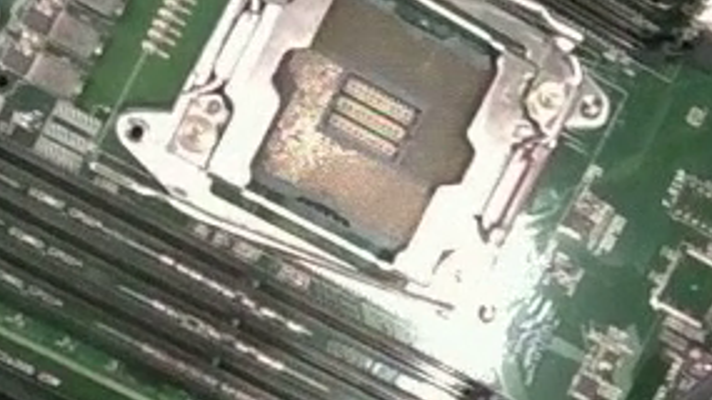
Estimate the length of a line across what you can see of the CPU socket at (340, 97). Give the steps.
Physical size ≈ 8.3 cm
Opposite edges: (211, 41), (533, 183)
Size in pixels = √((533 - 211)² + (183 - 41)²) = 352 px
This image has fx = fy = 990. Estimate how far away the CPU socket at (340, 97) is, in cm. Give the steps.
Distance from the camera = focal length · physical size / size in pixels = 990 · 8.3 / 352 = 23.3 cm
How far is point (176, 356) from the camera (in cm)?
23.2
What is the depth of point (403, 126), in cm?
23.4
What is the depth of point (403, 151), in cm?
23.4
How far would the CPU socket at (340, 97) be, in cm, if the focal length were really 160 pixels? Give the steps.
Distance from the camera = focal length · physical size / size in pixels = 160 · 8.3 / 352 = 3.8 cm
